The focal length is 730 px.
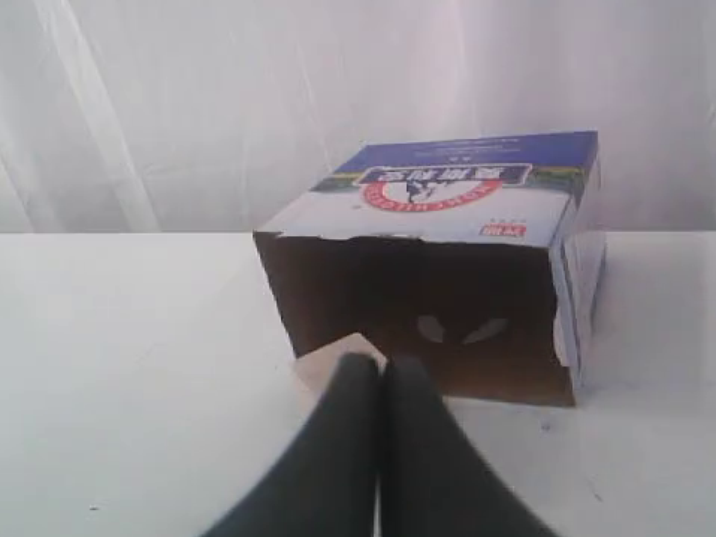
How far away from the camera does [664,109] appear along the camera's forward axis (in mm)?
741

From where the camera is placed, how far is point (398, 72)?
0.842 m

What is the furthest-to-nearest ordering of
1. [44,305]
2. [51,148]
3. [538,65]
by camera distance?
[51,148]
[44,305]
[538,65]

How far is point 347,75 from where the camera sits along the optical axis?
87.5 centimetres

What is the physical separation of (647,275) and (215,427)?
402 millimetres

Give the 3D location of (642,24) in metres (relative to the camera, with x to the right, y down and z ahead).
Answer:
(0.279, -0.239, 0.704)

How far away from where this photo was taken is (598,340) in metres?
0.602

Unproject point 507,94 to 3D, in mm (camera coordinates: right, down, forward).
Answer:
(165, -192, 800)

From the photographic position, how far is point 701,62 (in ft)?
2.303

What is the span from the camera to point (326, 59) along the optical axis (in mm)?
875

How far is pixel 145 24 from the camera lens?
970 millimetres

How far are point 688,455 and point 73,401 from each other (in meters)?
0.515

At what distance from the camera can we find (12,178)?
125.7 centimetres

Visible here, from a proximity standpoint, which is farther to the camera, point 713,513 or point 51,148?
point 51,148

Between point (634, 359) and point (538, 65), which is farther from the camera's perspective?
point (538, 65)

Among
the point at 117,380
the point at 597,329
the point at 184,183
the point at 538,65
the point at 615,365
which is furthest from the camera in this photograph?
the point at 184,183

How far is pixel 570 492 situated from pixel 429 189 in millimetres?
255

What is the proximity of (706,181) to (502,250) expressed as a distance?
38.9 cm

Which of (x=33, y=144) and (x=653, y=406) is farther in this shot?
(x=33, y=144)

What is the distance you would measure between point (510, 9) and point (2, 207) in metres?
0.967

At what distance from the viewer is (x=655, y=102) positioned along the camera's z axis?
74.0cm

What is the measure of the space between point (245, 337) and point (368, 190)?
202 mm

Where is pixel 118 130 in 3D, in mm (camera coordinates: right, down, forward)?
(-355, -205, 1099)
